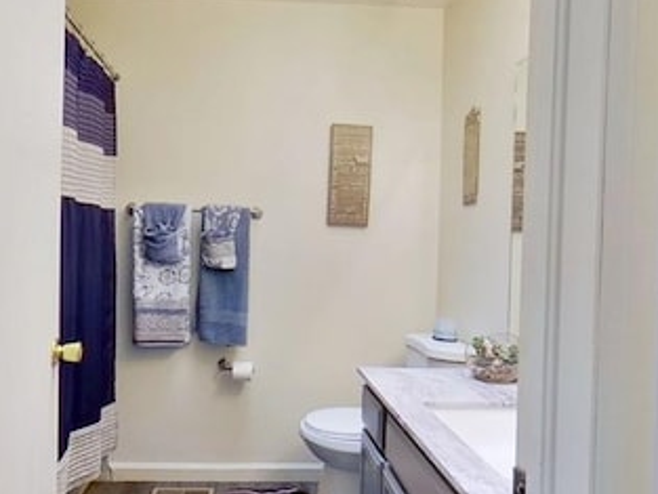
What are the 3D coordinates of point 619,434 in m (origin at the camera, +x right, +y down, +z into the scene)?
(0.25, 0.17, 0.61)

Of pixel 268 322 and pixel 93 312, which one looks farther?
pixel 268 322

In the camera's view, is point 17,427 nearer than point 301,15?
Yes

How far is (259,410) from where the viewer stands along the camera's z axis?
9.71ft

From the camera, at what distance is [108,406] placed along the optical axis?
248cm

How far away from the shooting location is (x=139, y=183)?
2.80 meters

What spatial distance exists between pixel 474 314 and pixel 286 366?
0.92 m

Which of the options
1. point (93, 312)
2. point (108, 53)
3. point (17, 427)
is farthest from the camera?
point (108, 53)

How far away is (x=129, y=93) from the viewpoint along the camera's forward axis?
2.80 m

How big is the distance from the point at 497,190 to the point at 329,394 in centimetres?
126

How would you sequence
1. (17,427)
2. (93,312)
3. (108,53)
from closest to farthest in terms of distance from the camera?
(17,427) → (93,312) → (108,53)

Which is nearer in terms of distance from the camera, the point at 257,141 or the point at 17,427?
the point at 17,427

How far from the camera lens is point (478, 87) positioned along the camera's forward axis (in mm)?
2695

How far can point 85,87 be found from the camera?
86.9 inches

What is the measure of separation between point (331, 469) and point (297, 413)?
54 centimetres

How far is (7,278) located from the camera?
2.86ft

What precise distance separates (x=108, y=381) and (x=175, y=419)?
0.50 metres

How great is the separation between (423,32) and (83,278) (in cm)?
201

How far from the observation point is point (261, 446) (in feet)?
9.71

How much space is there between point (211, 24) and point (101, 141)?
870 mm

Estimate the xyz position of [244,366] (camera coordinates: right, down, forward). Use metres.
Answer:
(-0.42, 0.58, 2.87)

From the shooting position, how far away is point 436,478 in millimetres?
1336

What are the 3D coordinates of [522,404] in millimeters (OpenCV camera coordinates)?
(205, 177, 731)
